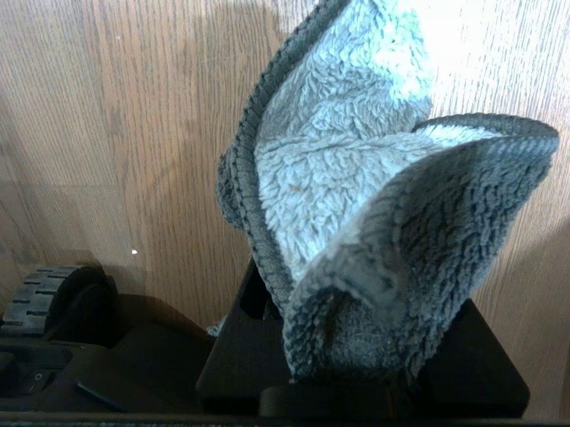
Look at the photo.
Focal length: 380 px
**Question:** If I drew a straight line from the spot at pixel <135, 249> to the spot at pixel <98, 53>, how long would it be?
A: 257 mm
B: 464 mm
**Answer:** A

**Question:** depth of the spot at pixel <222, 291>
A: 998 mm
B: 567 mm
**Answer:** B

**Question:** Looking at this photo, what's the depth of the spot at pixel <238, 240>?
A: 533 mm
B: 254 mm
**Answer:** A

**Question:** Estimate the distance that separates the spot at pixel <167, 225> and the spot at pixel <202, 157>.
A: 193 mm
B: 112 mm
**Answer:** B

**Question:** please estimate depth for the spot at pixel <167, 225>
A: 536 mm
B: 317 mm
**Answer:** A

